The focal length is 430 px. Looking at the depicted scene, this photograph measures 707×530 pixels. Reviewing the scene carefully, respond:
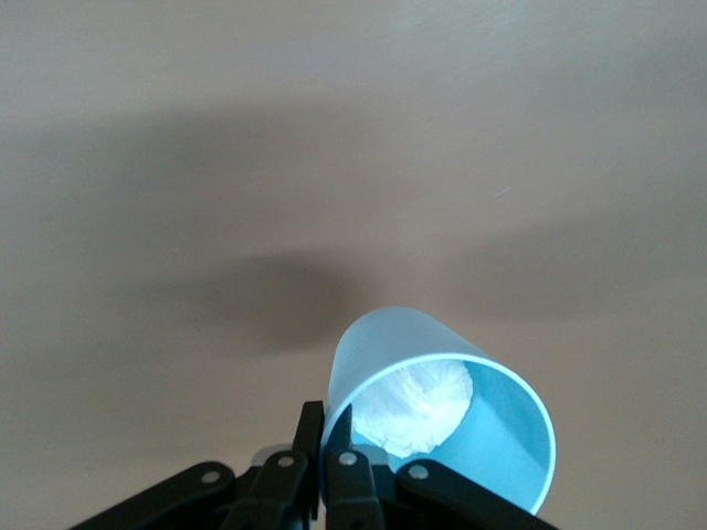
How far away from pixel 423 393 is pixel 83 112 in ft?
0.80

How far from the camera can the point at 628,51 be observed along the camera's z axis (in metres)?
0.23

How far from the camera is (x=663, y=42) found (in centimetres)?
23.3

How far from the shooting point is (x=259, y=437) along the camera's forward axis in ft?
1.15

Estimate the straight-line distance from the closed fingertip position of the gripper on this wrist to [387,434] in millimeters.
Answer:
38

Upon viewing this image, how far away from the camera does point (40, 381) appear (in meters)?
0.32

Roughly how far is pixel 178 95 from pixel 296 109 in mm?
67

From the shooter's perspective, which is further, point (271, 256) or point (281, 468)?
point (271, 256)

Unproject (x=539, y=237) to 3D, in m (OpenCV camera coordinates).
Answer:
(0.120, -0.019, 0.280)

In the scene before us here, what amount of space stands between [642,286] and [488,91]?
0.580 ft

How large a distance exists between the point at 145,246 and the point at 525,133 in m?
0.25

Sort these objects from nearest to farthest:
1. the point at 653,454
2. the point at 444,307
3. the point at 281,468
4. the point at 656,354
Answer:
the point at 281,468
the point at 444,307
the point at 656,354
the point at 653,454

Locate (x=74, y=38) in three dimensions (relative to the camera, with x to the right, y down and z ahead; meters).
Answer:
(-0.151, -0.123, 0.228)

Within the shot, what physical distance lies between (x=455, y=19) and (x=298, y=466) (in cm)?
22.9

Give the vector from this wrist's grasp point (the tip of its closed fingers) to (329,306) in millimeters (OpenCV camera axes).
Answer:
(-8, -32, 136)

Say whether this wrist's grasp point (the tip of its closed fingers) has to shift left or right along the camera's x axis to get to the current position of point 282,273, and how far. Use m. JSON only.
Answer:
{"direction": "left", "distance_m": 0.039}

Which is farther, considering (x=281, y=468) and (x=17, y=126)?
(x=17, y=126)

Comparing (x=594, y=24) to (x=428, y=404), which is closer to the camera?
(x=428, y=404)

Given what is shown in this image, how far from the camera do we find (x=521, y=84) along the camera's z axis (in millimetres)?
241

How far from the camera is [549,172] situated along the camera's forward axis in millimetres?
262

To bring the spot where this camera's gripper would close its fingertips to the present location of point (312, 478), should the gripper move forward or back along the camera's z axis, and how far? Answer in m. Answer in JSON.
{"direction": "back", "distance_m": 0.039}

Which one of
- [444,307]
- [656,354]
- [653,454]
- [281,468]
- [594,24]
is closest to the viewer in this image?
[281,468]

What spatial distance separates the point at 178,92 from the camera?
9.44 inches

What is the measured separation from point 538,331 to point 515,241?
76 millimetres

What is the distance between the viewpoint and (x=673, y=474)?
1.241ft

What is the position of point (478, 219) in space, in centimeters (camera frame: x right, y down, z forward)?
(7.9, -3.1, 27.4)

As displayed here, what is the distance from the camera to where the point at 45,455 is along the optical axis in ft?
1.16
